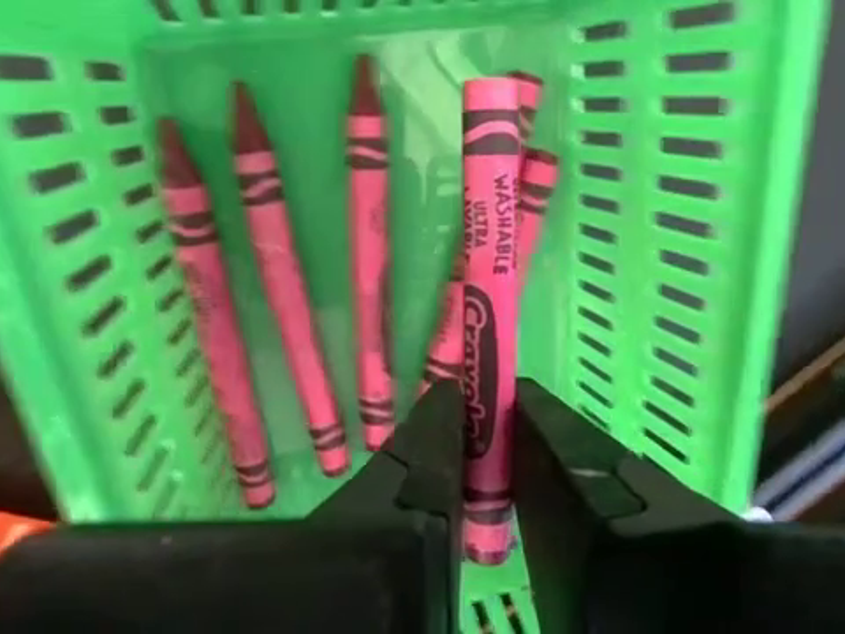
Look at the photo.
After trading the spots of the pink crayon at 493,148 and the magenta crayon at 257,173, which way would the magenta crayon at 257,173 have moved in the picture, right or left?
Answer:
right
Seen from the camera, in which direction would pushing the magenta crayon at 257,173 sideways first bring it nearer to the pink crayon at 493,148: right or left?
Answer:
right
